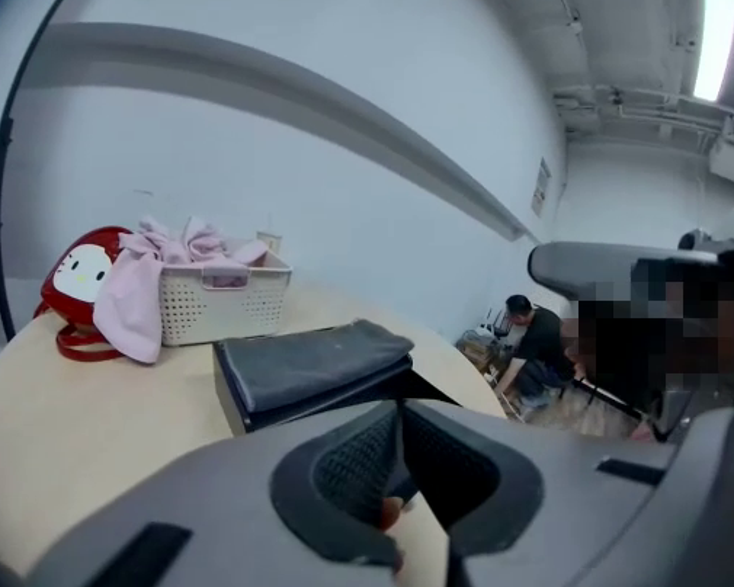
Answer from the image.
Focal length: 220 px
How far is the spot at (416, 215) from where the picture was taken in cm?
=> 111.4cm
Can you see the box?
=> yes
distance camera the spot at (553, 211)
Answer in cm.
=> 182.1cm
